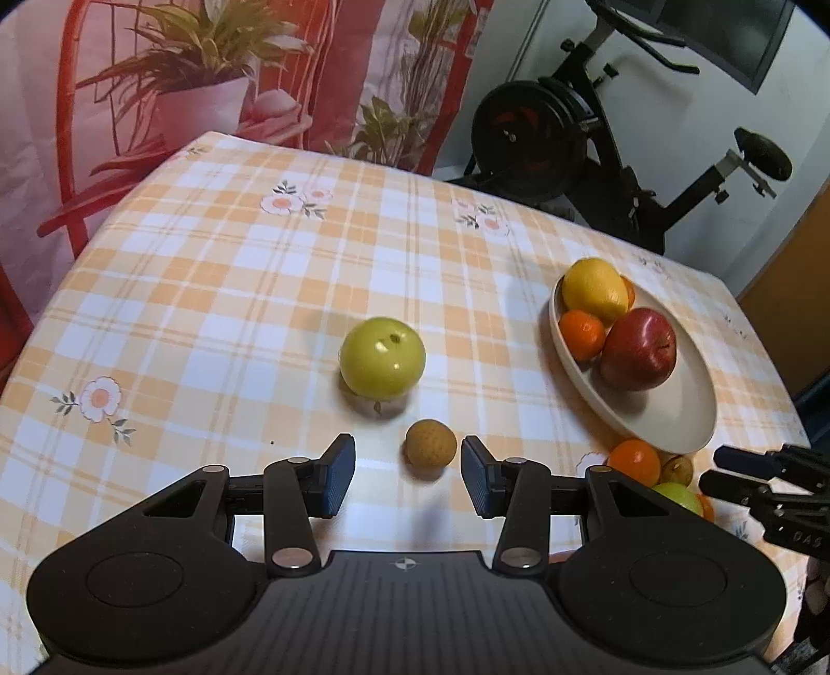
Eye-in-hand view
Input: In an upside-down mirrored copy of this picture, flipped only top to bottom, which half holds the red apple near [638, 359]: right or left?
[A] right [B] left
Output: A
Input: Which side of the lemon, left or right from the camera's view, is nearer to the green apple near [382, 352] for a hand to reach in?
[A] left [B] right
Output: A
